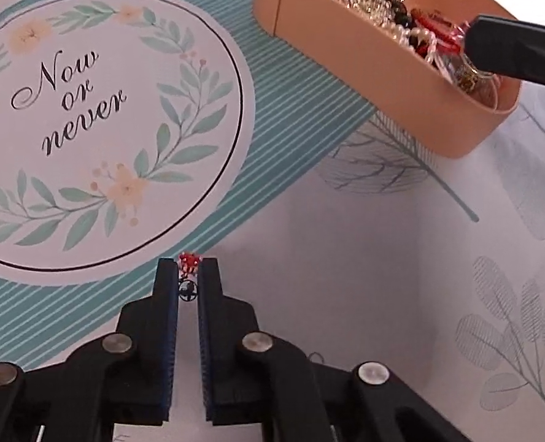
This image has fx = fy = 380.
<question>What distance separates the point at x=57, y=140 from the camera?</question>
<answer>Approx. 6.6 inches</answer>
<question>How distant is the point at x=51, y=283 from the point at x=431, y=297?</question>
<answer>Approx. 7.0 inches</answer>
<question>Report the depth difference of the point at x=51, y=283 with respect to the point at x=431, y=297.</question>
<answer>Approx. -1.2 inches</answer>
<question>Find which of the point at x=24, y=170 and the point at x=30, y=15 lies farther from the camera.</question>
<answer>The point at x=30, y=15</answer>
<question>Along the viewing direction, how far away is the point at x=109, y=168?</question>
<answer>Approx. 6.6 inches</answer>
